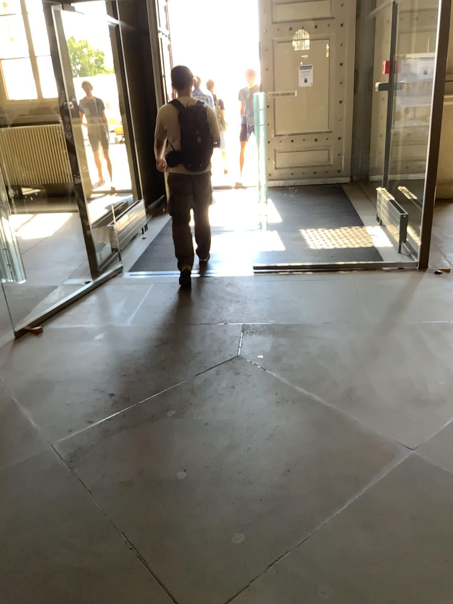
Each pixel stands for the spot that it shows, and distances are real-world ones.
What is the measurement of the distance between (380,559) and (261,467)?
64cm

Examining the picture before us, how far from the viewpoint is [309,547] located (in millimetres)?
1896

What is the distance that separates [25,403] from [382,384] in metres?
2.03

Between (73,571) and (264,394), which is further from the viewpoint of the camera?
(264,394)

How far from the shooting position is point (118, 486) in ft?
7.37

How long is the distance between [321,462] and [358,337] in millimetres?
1244

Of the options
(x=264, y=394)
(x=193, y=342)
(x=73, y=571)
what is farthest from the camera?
(x=193, y=342)

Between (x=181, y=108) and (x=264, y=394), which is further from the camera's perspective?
(x=181, y=108)

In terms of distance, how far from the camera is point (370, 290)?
4086 mm

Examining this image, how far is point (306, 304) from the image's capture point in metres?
3.89

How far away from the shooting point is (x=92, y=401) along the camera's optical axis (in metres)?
2.87

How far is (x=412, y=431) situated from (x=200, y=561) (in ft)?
3.93

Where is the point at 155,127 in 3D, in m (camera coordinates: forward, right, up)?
(4.43, -0.61, 1.48)

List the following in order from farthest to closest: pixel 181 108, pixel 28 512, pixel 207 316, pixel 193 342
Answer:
1. pixel 181 108
2. pixel 207 316
3. pixel 193 342
4. pixel 28 512

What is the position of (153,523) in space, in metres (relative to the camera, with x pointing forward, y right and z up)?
(2.04, -0.29, -0.92)

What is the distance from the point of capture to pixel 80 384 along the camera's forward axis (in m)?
3.04

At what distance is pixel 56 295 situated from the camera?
14.2 ft

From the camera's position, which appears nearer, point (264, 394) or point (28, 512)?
point (28, 512)

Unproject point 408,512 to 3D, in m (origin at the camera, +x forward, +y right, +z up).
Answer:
(2.01, 0.73, -0.86)

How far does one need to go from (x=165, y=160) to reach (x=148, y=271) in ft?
3.48

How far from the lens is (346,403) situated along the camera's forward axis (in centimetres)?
270

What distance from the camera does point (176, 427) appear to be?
8.59 ft

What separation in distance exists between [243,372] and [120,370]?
30.4 inches
